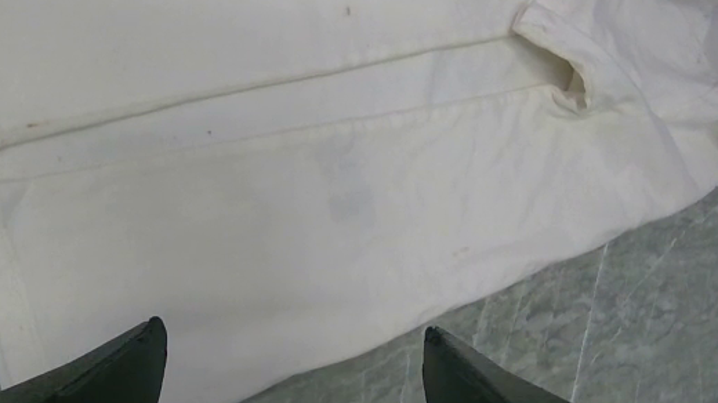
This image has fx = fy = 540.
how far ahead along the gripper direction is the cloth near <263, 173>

about 14.8 centimetres

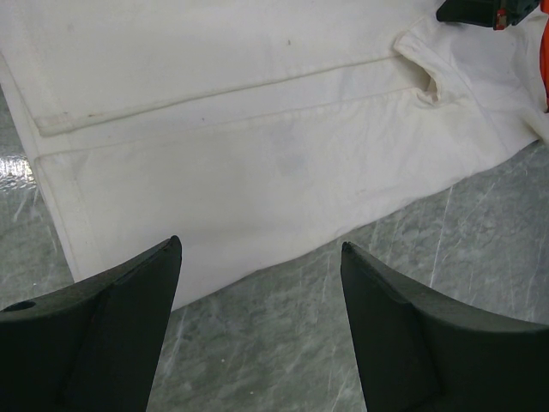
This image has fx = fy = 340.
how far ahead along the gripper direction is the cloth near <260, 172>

about 13.7 centimetres

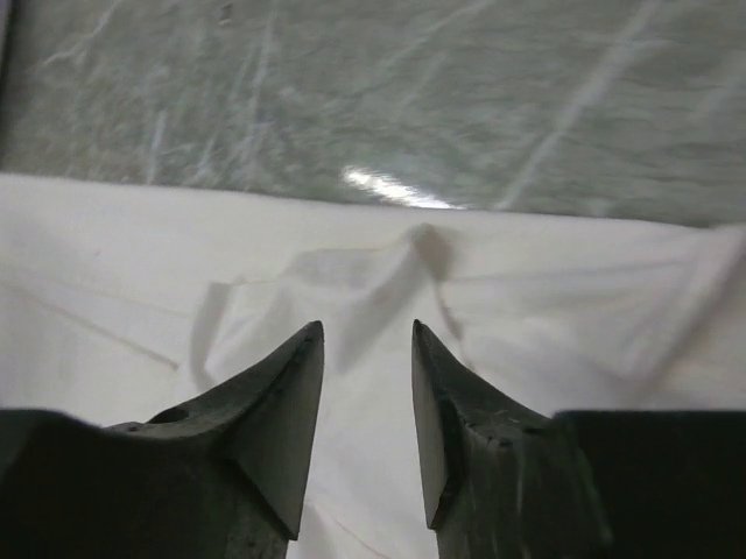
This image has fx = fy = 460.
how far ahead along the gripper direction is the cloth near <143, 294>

about 13.1 centimetres

